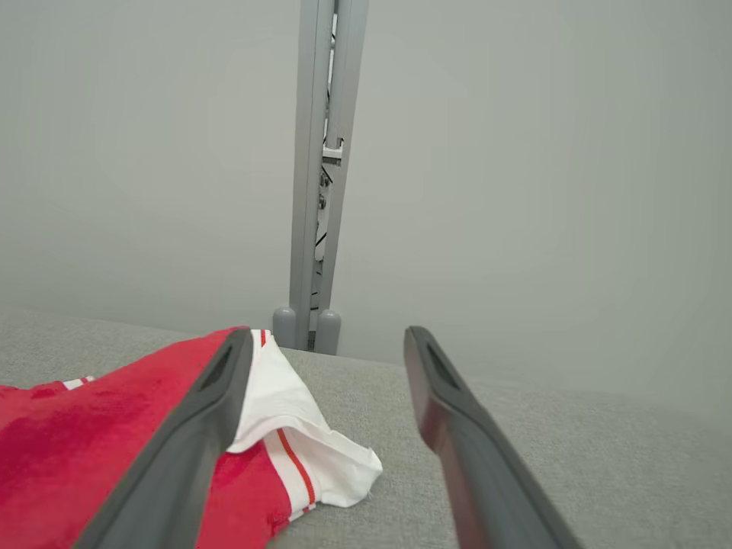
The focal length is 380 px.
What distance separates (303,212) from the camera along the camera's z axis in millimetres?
517

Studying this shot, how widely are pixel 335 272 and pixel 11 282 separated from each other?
553 millimetres

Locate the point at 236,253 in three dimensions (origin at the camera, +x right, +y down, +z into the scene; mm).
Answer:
(-193, -31, 541)

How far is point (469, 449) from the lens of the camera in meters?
0.072

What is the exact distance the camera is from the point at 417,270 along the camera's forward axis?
556mm

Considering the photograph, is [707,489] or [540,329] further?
[540,329]

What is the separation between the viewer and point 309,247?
54.4cm

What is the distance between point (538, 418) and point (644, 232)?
0.336m

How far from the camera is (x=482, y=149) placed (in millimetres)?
472

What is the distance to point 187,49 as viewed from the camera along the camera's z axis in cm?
41.3

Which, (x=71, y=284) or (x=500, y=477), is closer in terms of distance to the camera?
(x=500, y=477)

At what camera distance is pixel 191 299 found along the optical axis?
1.898 feet

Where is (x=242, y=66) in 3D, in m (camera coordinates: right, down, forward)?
(-0.145, -0.246, 0.425)

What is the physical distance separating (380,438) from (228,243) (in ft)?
1.247

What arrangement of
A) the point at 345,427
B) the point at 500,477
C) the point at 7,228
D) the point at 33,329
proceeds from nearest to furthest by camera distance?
the point at 500,477, the point at 345,427, the point at 33,329, the point at 7,228

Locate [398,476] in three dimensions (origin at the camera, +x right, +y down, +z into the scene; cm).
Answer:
(1.9, 12.5, 23.5)

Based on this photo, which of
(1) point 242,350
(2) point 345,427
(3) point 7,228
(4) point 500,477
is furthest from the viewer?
(3) point 7,228

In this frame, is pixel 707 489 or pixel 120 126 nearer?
pixel 707 489

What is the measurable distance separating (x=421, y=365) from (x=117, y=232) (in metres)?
0.582

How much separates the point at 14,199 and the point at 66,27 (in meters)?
0.267

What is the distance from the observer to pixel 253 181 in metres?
0.492

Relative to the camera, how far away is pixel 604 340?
1.957 ft

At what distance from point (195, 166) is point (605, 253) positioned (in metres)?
0.556
